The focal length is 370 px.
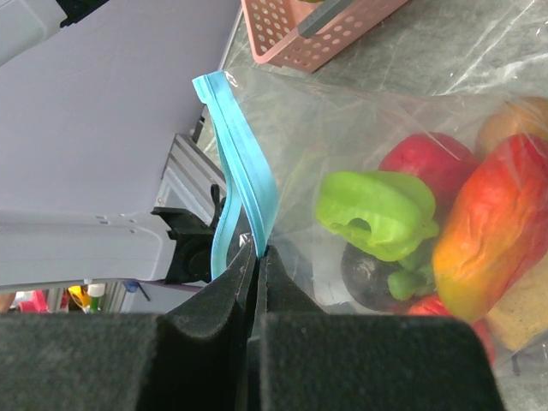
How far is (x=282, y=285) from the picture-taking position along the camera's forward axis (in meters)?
0.10

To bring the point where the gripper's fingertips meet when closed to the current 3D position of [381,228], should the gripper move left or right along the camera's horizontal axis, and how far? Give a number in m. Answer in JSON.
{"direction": "right", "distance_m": 0.072}

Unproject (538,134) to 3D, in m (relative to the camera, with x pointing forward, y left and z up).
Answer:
(0.216, -0.155, 0.042)

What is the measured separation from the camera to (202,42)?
2.006 feet

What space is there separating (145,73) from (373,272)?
0.50 m

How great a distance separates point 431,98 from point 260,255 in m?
0.28

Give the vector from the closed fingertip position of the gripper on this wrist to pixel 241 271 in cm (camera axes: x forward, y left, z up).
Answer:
(-4.0, 0.4, -0.1)

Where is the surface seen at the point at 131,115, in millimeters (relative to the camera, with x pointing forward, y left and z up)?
(616, 238, 150)

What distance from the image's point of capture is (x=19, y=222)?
0.30m

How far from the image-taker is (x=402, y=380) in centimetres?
3.0

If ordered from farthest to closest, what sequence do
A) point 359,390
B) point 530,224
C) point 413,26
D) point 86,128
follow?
point 86,128 > point 413,26 > point 530,224 > point 359,390

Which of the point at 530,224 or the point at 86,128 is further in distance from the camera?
the point at 86,128

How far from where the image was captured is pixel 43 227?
1.004ft

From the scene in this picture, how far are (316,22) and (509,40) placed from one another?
0.16 meters

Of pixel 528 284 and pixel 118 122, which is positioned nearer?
pixel 528 284

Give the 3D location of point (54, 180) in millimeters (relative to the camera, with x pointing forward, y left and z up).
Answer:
(604, 359, 41)

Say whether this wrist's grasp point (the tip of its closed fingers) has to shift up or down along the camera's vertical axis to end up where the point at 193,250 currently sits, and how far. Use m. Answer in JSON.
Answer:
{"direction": "down", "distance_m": 0.030}

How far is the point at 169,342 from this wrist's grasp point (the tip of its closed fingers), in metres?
0.11

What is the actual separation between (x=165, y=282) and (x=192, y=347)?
37.6 cm

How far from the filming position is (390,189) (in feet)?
0.77

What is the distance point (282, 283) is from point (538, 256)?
193 mm

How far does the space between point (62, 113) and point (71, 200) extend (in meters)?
0.16

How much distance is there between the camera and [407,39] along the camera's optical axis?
36.4cm

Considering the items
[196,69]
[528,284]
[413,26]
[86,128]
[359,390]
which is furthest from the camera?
[196,69]

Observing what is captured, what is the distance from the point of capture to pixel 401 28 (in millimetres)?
369

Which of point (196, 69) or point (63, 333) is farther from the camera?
point (196, 69)

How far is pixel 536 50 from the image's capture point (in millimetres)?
285
